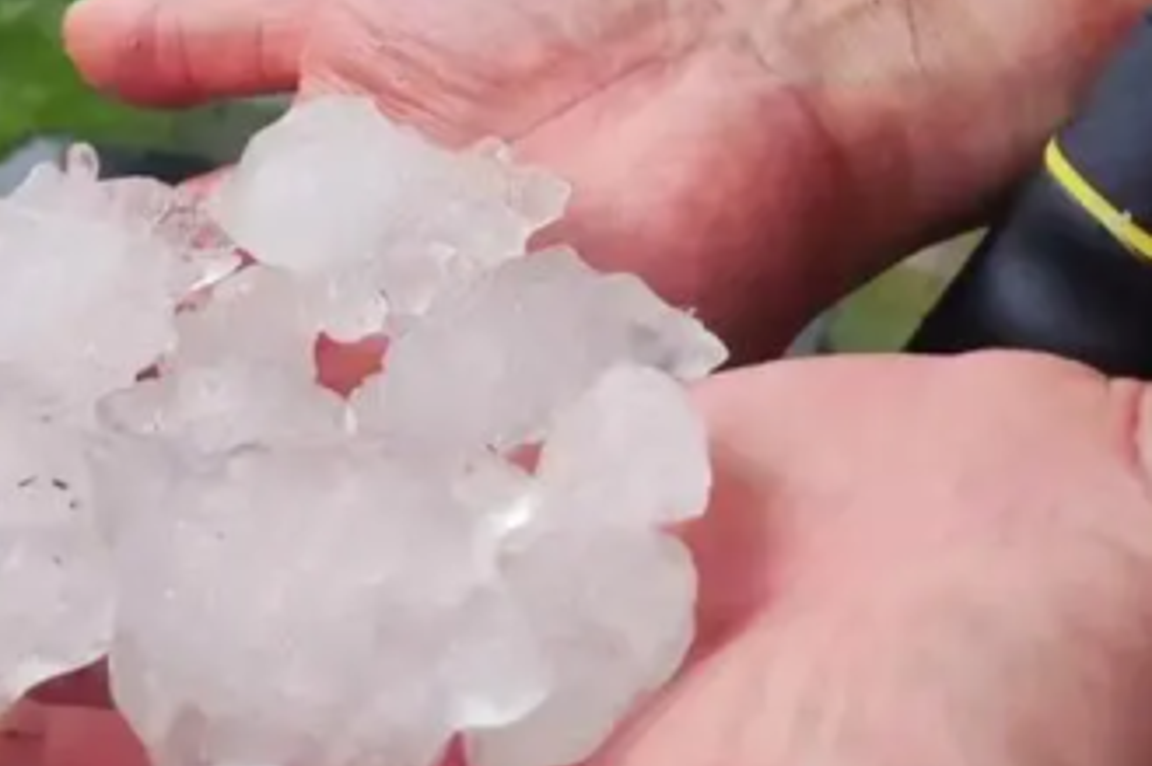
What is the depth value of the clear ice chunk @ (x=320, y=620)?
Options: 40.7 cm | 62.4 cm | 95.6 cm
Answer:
40.7 cm
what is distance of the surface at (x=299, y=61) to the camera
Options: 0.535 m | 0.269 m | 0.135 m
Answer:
0.535 m
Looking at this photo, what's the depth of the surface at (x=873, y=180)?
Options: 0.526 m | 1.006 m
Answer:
0.526 m
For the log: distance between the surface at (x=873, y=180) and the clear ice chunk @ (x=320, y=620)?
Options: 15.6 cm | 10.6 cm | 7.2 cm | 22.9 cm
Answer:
15.6 cm
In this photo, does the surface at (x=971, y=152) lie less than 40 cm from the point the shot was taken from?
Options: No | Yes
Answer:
No
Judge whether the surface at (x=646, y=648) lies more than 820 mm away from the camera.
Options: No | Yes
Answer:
No
